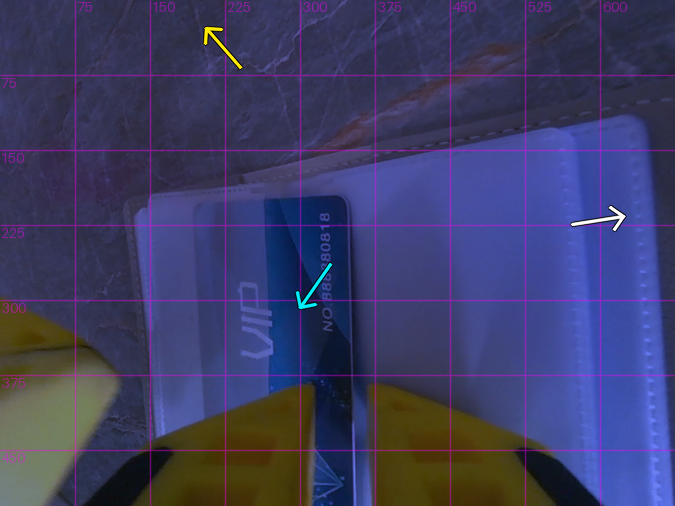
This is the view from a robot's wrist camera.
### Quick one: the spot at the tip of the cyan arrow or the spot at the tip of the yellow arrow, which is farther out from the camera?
spot at the tip of the yellow arrow

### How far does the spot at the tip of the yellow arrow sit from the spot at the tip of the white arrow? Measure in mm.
121

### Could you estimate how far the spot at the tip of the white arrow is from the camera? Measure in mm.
67

